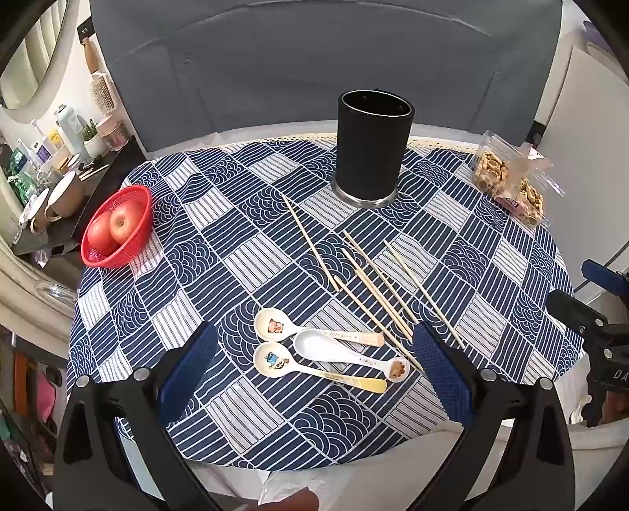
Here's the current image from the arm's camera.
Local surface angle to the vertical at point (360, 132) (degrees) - 0°
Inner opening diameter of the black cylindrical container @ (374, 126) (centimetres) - 9.7 cm
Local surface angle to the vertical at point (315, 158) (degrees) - 90°
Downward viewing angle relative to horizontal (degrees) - 59°
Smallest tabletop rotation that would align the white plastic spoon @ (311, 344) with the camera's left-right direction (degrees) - 18°
